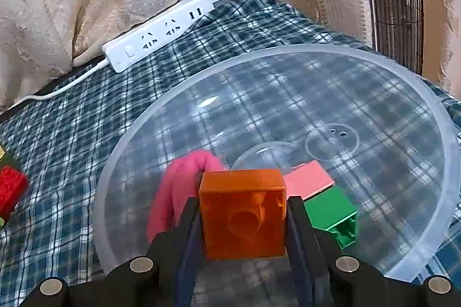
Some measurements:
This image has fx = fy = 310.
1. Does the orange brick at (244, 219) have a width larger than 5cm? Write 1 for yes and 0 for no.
0
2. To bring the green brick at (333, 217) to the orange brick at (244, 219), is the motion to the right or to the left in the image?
Left.
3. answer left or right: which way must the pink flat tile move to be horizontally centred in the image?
Left.
